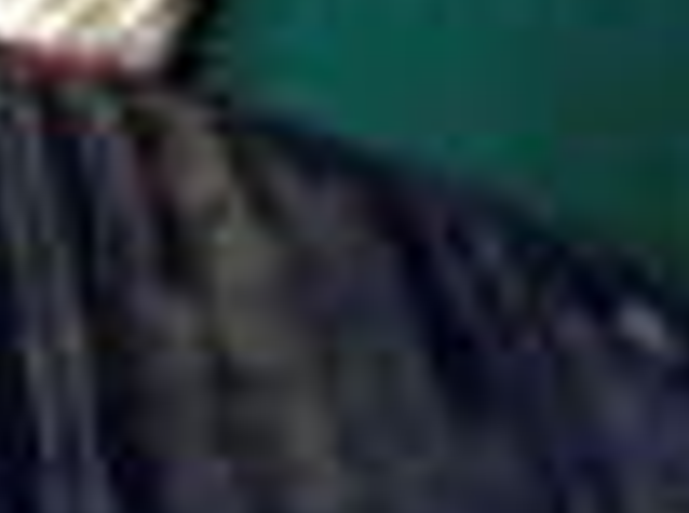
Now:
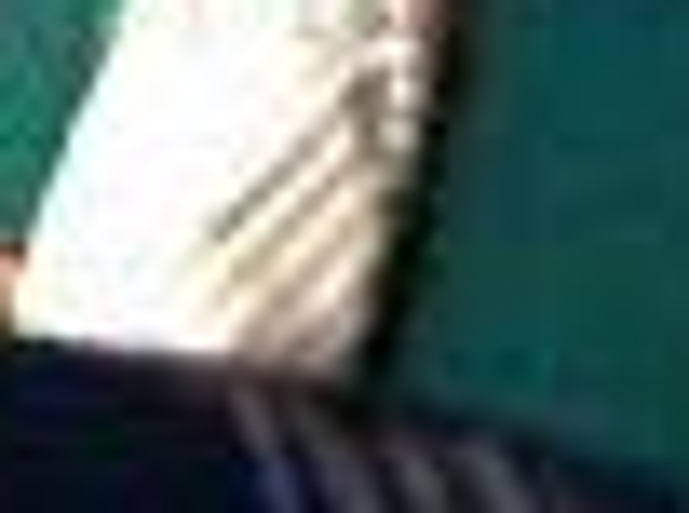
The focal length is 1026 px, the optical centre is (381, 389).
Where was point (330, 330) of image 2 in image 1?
[132, 46]
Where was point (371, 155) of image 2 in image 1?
out of view
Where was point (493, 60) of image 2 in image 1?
out of view
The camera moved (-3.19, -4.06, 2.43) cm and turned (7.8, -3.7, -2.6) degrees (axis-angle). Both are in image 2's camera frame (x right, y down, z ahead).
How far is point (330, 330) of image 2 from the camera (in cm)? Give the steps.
Match in image 1: (132, 46)
Lens distortion: too large to triangulate
Depth ≈ 24.7 cm
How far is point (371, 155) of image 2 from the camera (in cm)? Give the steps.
Match in image 1: out of view, so can't triangulate
Depth ≈ 25.6 cm
